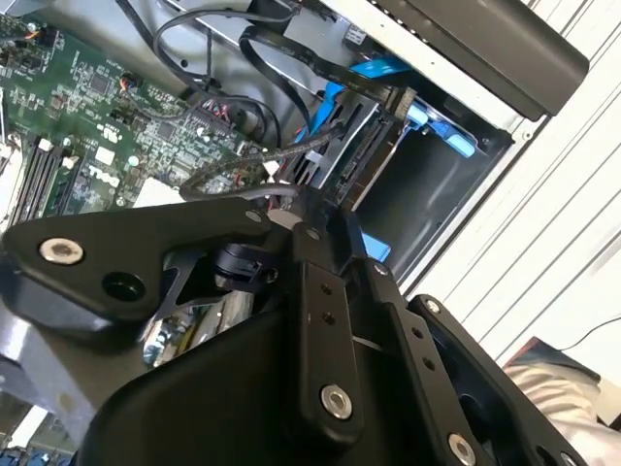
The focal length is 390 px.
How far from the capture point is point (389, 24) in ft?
0.542

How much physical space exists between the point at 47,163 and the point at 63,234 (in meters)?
0.297

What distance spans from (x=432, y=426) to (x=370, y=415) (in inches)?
0.47

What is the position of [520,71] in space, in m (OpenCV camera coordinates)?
(0.097, -0.074, 0.175)

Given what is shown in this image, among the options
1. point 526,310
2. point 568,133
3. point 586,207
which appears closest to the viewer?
point 568,133

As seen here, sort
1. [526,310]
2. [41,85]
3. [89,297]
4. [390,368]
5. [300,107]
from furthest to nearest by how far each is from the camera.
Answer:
[526,310], [41,85], [300,107], [390,368], [89,297]

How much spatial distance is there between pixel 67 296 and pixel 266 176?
0.240 meters

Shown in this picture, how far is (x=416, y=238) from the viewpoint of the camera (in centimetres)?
23.5

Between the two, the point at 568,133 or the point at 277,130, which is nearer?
the point at 277,130

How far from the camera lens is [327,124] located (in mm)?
240

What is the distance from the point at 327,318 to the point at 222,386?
1.10 inches

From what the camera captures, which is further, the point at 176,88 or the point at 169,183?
the point at 169,183

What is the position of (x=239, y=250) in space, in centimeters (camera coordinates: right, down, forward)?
(-1.9, 0.5, 10.5)

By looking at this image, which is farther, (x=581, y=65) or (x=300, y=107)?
(x=300, y=107)

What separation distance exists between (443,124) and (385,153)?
35 mm

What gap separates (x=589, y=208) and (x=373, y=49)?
13.09 inches

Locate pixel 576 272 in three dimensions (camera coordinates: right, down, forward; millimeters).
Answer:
(299, 46, 424)

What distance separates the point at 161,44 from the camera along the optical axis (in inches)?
12.01

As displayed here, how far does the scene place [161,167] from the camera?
33.3 cm

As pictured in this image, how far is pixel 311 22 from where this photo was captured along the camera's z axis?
0.734ft

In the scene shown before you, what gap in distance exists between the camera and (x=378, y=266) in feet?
0.416

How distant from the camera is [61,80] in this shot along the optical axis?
30.2 centimetres

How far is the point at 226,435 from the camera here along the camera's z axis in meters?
0.060
